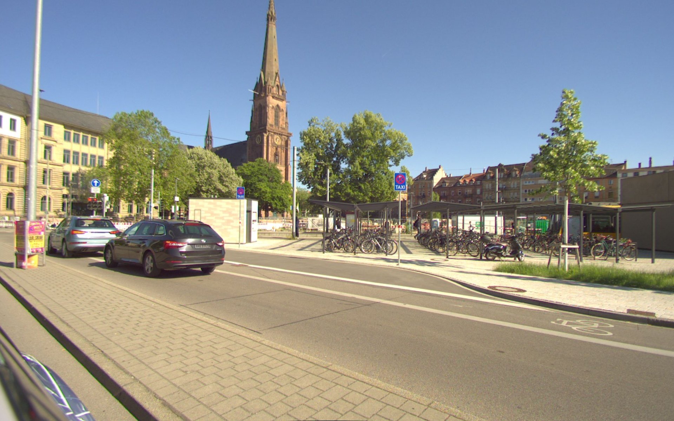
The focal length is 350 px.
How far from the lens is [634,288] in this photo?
858 centimetres

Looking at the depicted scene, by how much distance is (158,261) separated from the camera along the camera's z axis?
851cm

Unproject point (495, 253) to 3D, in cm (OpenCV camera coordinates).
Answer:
(713, 189, 1530)

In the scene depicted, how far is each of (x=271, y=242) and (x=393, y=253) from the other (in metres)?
10.9

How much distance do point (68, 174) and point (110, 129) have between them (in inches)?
631

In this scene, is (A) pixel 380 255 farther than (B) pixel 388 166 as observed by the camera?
No

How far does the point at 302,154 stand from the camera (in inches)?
2458

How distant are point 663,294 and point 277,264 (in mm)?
10440

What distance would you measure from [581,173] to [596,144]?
1054mm

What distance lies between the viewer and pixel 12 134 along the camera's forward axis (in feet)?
200

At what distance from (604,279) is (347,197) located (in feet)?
180

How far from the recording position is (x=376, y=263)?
43.0ft

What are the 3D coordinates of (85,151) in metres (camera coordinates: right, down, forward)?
(-51.08, -11.66, 72.67)

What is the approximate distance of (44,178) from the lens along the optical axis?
6831cm

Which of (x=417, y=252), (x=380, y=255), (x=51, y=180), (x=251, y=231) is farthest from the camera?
(x=51, y=180)

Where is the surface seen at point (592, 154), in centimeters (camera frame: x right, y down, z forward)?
(796, -164, 1069)

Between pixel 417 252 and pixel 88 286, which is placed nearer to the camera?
pixel 88 286

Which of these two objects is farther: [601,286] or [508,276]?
[508,276]

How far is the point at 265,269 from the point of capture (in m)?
11.2

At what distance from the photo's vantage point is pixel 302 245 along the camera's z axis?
2281 cm

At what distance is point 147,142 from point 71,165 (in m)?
20.2

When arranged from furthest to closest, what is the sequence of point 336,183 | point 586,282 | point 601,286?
point 336,183, point 586,282, point 601,286

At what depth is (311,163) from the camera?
196 feet
